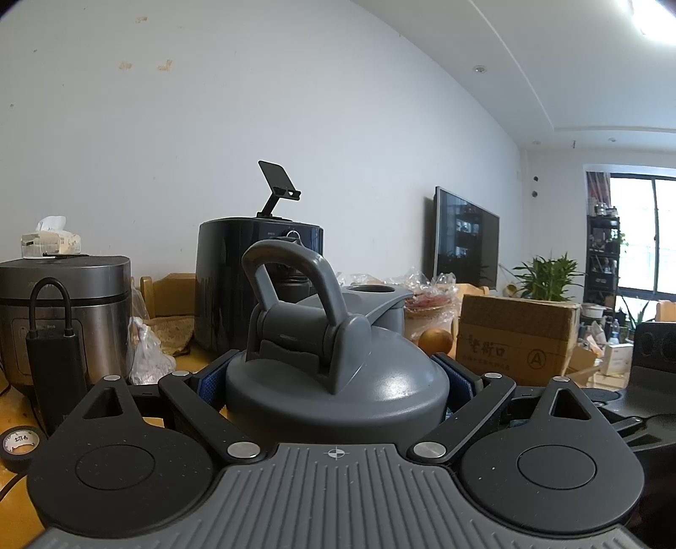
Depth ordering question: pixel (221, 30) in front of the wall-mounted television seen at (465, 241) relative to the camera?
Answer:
Yes
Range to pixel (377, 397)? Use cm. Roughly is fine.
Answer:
9 centimetres or so.
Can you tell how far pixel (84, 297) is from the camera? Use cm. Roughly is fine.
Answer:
It's about 32 centimetres away.
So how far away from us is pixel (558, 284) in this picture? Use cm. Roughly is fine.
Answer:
Around 165 centimetres.
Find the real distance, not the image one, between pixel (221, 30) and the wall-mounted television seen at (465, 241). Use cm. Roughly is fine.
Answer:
I'd say 173 centimetres.
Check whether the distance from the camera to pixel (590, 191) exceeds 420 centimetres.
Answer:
No
